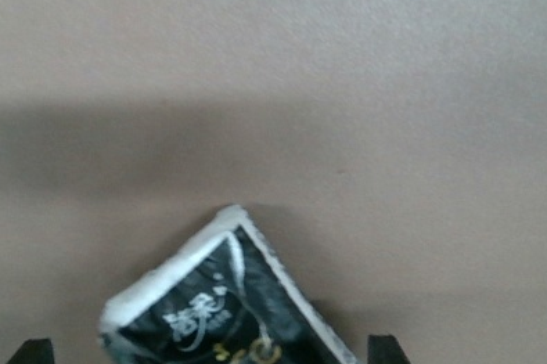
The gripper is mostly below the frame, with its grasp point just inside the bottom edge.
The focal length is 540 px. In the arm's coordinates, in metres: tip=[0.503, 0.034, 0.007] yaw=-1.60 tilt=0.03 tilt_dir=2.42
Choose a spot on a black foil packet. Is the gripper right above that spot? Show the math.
Black foil packet: pixel (218, 337)
Going straight down, the gripper lands at: (211, 347)
Offset right in the image ≈ 0.002 m
Offset up in the image ≈ 0.005 m
Image right, in the arm's axes = (cos(yaw), sin(yaw)) = (cos(-1.60), sin(-1.60)) = (-0.029, -1.000)
Image up, in the arm's axes = (-sin(yaw), cos(yaw)) = (1.000, -0.029)
Move = offset right × image right + offset up × image up = 0.002 × (-0.029, -1.000) + 0.005 × (1.000, -0.029) = (0.005, -0.002) m
Target = tip + move = (0.503, 0.034) + (0.005, -0.002) = (0.508, 0.032) m
Distance to move = √(0.005² + (-0.002)²) = 0.005 m
Lined up (within 0.02 m)? 0.005 < 0.02, so yes
